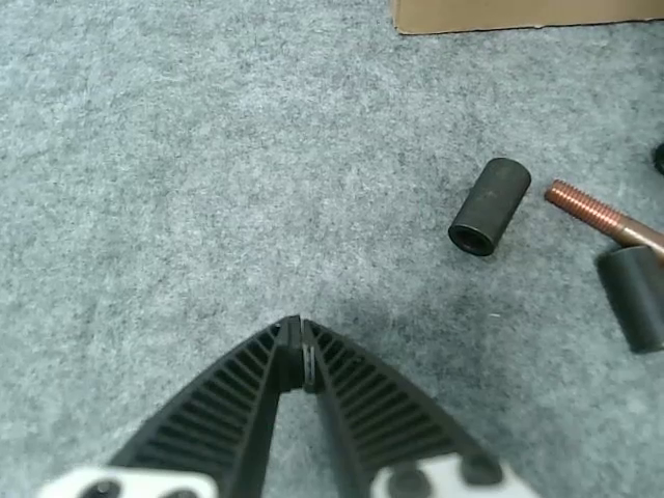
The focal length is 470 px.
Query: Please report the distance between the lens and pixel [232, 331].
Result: 6.6 in
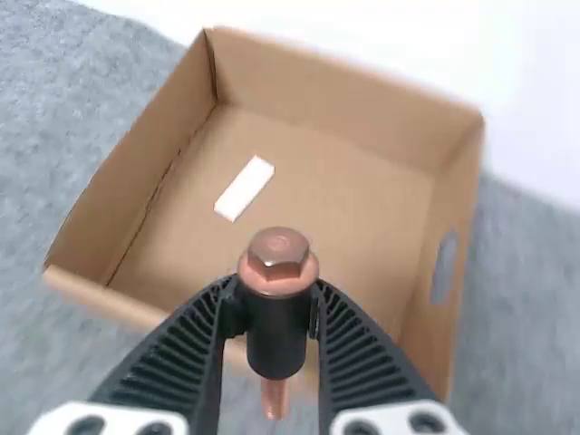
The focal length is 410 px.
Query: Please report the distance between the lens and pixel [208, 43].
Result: 11.1 in
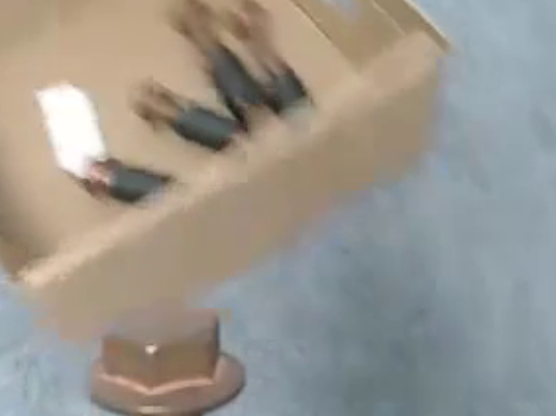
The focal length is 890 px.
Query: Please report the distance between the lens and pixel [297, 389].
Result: 13.9 in
